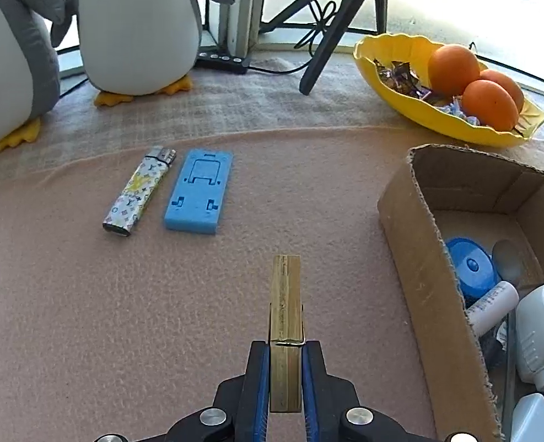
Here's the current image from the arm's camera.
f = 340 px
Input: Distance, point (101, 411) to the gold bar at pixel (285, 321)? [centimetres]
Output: 12.3
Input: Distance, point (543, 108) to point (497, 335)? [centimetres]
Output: 61.5
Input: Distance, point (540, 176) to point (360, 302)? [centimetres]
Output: 20.2
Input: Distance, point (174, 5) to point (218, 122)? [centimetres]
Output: 12.3
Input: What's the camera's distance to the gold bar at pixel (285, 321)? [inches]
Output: 4.6
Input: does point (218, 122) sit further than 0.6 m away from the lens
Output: No
